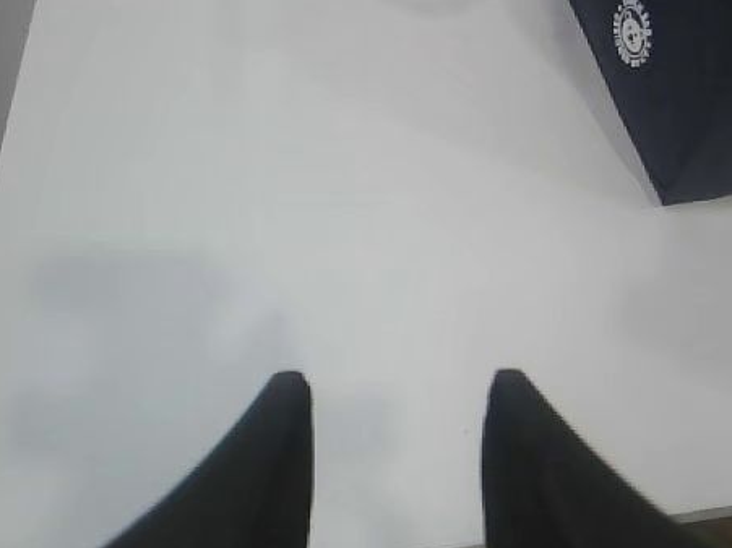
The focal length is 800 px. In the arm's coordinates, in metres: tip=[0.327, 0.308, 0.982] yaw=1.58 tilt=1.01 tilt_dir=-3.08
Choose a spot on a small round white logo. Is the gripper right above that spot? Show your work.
Small round white logo: at (640, 31)
Going straight down, the gripper lands: below the picture
Offset right in the picture ≈ 0.100 m
Offset up in the picture ≈ 0.242 m
Picture right, in the arm's axes = (cos(yaw), sin(yaw)) = (cos(1.58), sin(1.58)) = (-0.009, 1.000)
Picture up, in the arm's axes = (-sin(yaw), cos(yaw)) = (-1.000, -0.009)
Move = offset right × picture right + offset up × picture up = 0.100 × (-0.009, 1.000) + 0.242 × (-1.000, -0.009) = (-0.243, 0.098) m
Goal = tip + move = (0.327, 0.308) + (-0.243, 0.098) = (0.084, 0.406) m
Length of the move = √((-0.243)² + 0.098²) = 0.262 m
Lined up (within 0.02 m)? 0.262 ≥ 0.02, so no
